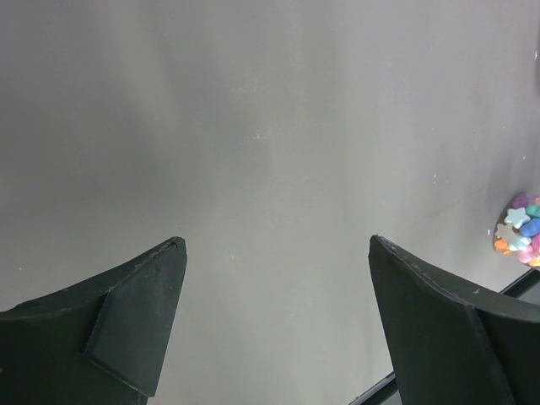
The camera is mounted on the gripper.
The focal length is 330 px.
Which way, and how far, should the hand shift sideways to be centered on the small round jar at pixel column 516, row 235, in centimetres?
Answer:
26.9 cm to the right.
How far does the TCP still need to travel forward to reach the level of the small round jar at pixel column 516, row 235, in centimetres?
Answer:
~12.8 cm.
